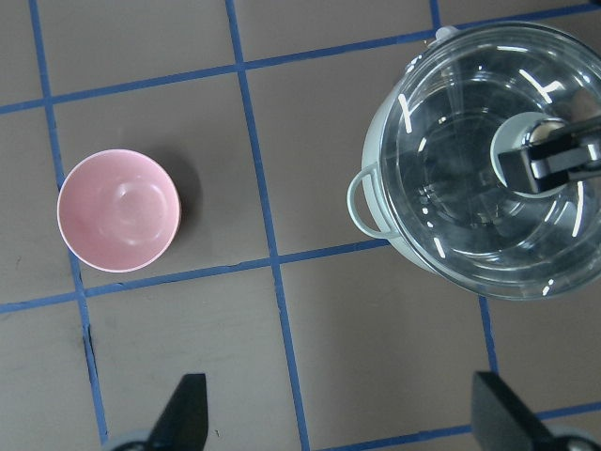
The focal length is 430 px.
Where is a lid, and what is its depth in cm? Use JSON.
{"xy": [476, 96], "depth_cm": 45.6}
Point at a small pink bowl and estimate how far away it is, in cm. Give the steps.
Pixel: (117, 207)
Endpoints: (118, 149), (118, 272)
Span in pixels = 272 - 149 = 123 px
Physical span ~ 13.4 cm
Depth = focal length * physical span / span in pixels = 430 * 13.4 / 123 = 46.8 cm
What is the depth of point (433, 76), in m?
0.408
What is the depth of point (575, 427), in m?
0.523
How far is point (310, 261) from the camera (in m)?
0.527
